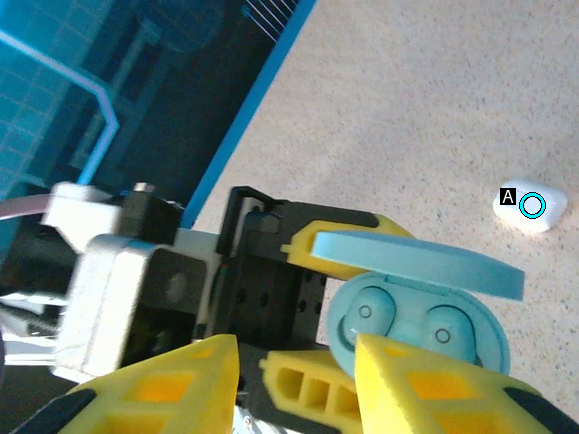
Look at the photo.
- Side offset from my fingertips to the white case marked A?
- 23.6 cm to the right.
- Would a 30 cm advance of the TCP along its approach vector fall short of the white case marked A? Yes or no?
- No.
